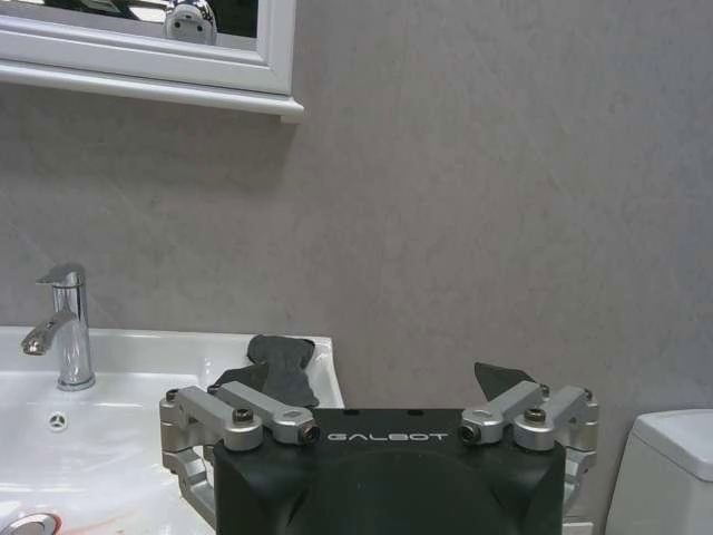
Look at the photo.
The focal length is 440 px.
Camera distance of pixel (388, 29)?
69.5 cm

Quick one: depth of pixel (579, 263)?
84.6 cm

Which one is deeper in the image, pixel (231, 67) or pixel (618, 157)?
pixel (618, 157)

